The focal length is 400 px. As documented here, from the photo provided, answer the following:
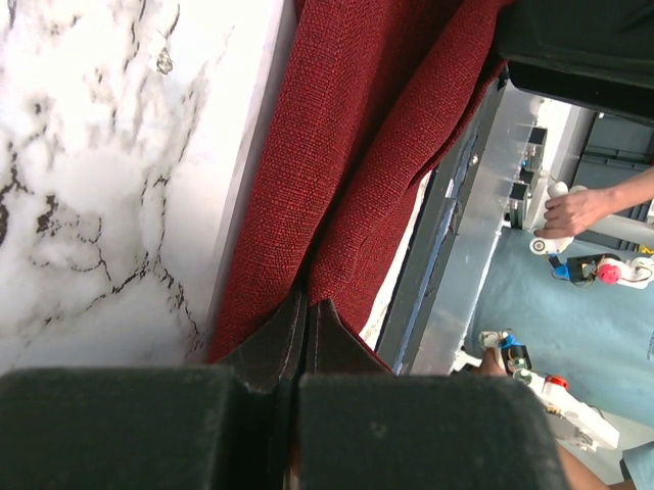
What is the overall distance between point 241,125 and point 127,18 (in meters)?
0.04

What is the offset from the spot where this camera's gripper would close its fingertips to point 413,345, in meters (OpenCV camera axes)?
(0.086, 0.073, 0.232)

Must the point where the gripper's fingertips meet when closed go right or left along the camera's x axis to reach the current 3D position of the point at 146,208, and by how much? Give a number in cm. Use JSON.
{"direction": "left", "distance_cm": 3.4}

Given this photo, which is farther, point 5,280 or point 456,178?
point 456,178

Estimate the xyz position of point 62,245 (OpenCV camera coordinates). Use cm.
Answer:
(-5.0, -0.1, 7.4)

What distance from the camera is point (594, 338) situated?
83.5 cm

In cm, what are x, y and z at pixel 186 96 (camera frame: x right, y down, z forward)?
(-3.1, -3.4, 8.7)

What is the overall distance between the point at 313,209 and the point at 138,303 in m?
0.05

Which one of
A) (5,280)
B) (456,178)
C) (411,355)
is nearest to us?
(5,280)

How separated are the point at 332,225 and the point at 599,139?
7.772ft

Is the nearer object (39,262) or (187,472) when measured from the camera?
(187,472)

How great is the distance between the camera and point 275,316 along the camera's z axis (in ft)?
0.37

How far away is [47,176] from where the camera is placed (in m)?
0.07

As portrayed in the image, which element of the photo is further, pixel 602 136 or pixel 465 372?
pixel 602 136

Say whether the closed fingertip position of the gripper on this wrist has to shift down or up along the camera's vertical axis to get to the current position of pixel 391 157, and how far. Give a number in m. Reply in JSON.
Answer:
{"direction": "up", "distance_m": 0.049}

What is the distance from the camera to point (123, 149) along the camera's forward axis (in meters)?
0.08

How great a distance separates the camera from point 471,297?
69.2cm

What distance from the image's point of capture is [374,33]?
117 millimetres

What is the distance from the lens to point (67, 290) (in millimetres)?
77

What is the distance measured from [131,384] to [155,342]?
0.07 m

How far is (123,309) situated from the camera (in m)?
0.09

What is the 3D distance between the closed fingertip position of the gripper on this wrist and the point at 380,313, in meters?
0.12

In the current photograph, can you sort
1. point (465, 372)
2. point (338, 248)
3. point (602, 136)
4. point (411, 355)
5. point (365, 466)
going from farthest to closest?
point (602, 136), point (465, 372), point (411, 355), point (338, 248), point (365, 466)

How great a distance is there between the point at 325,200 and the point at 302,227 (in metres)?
0.01

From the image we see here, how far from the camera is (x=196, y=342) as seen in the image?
114 millimetres

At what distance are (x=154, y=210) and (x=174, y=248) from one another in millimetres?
12

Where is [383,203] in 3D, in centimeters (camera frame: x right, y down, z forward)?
(1.8, -1.5, 13.1)
